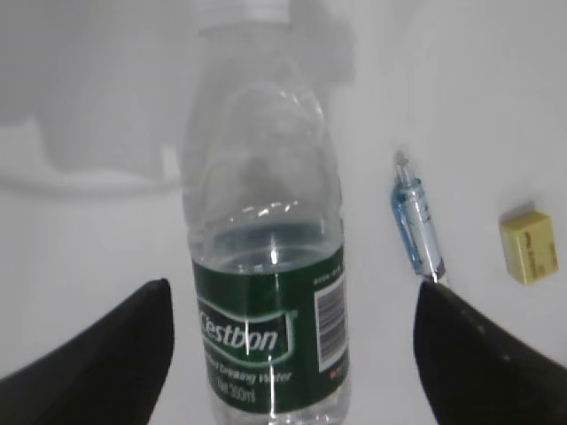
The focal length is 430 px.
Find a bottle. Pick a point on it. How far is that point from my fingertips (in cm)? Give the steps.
Where the fingertips would meet: at (292, 311), depth ≈ 12.0 cm
Bottle: at (262, 185), depth ≈ 19.1 cm
Forward = object depth − fingertip depth = 19.1 − 12.0 = 7.1 cm
Right of the fingertips ≈ -1.2 cm
Down from the fingertips ≈ -3.7 cm
Straight-line distance = √(forward² + right² + down²) = √(7.1² + (-1.2)² + (-3.7)²) = 8.1 cm
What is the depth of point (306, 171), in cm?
19.4
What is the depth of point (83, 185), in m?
0.17
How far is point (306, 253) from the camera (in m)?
0.15
